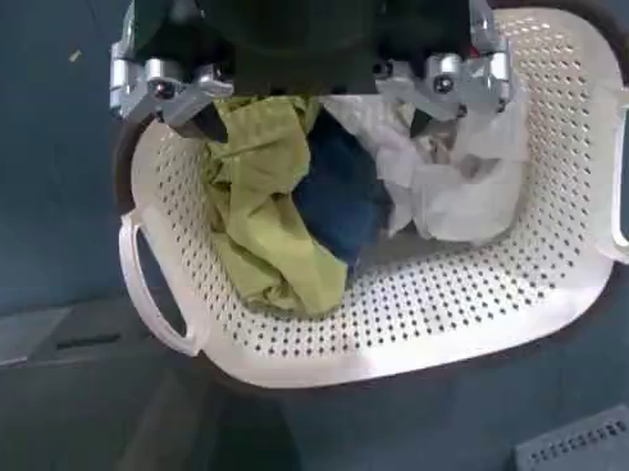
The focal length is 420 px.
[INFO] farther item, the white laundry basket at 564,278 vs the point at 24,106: point at 24,106
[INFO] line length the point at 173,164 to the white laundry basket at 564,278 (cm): 38.5
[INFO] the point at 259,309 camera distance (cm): 48.4
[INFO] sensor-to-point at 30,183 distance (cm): 56.5
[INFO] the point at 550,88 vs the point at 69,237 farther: point at 69,237
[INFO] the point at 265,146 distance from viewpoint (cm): 39.4
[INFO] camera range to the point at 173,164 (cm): 38.0
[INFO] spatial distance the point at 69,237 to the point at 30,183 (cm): 8.5
